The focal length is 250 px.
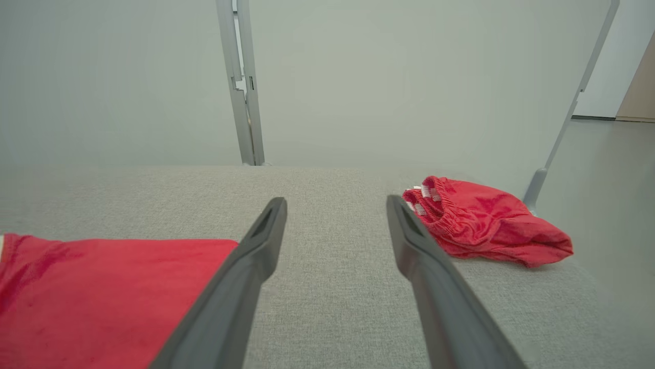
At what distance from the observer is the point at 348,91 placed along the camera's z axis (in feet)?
2.36

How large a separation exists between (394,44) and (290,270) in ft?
2.12

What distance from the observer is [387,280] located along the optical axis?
0.26 m

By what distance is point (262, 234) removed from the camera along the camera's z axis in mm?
88

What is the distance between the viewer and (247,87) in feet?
2.33

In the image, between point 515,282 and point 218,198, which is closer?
point 515,282

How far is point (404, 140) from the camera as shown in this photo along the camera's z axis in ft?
2.56

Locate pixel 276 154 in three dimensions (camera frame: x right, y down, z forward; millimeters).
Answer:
(-165, -94, 810)

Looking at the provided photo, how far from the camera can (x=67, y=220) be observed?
1.091 feet

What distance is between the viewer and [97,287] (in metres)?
0.20

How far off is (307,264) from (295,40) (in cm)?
60.5

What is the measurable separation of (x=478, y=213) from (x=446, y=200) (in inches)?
1.87

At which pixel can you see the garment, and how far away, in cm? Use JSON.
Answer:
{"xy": [102, 291], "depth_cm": 19.8}

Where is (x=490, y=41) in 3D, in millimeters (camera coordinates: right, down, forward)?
(431, -380, 658)

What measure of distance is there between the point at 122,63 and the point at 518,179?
4.116ft

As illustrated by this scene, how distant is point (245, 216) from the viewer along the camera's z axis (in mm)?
340

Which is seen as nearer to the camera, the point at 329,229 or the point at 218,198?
the point at 329,229

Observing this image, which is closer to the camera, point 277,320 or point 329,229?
point 277,320
